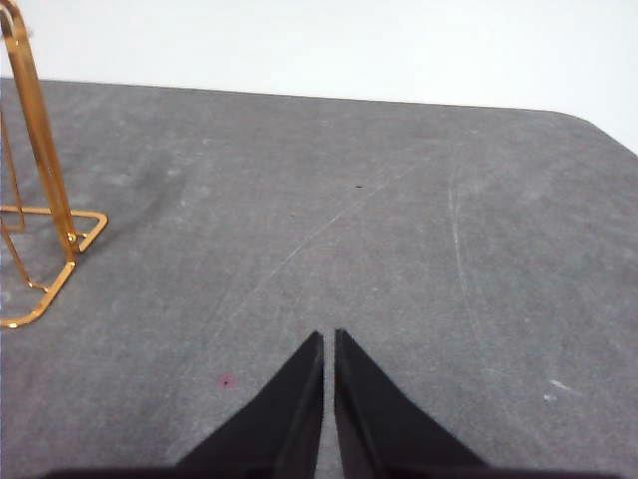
[INFO] lens-to-point at 385,103 distance: 69.1cm
[INFO] lens-to-point at 403,80 distance: 68.1cm
[INFO] lens-to-point at 207,69 distance: 66.9cm
[INFO] lens-to-point at 166,346 distance: 26.6cm
[INFO] lens-to-point at 254,60 distance: 66.4cm
[INFO] lens-to-point at 512,458 distance: 22.6cm
[INFO] the point at 436,232 distance from viewpoint: 39.6cm
[INFO] the point at 254,60 distance from the point at 436,232: 42.2cm
